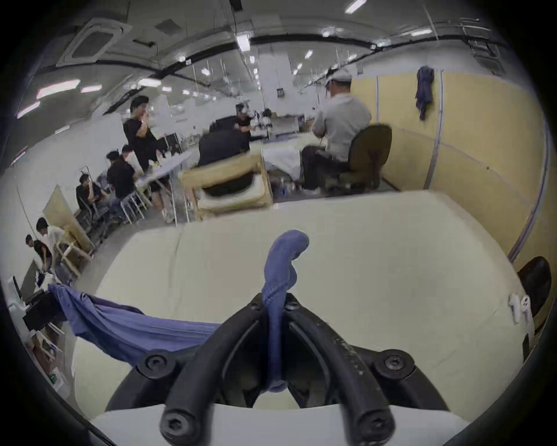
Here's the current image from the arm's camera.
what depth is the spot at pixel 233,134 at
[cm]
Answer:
105.4 cm
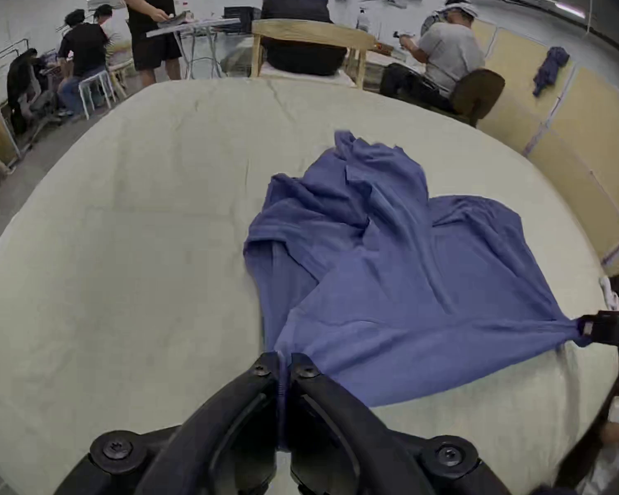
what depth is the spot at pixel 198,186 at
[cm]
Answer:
30.5 cm
